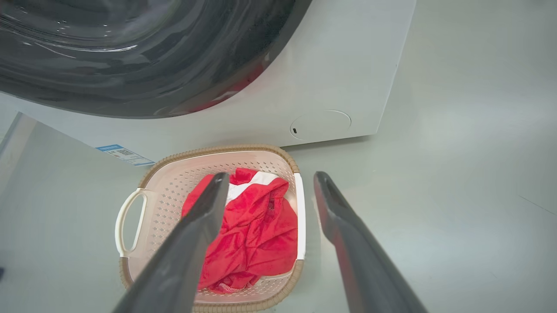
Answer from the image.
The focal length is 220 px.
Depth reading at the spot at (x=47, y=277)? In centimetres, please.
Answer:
53.6
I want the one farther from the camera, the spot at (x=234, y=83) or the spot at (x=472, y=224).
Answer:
spot at (x=472, y=224)
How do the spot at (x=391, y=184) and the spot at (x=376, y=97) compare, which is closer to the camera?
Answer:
spot at (x=376, y=97)
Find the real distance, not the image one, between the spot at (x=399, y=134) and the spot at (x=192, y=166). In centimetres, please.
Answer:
43.4
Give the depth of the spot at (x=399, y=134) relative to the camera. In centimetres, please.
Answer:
46.5
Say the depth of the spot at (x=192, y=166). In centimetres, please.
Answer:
41.8
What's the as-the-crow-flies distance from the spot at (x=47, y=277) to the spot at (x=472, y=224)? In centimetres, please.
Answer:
100.9
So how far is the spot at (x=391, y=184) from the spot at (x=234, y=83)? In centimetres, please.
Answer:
34.5
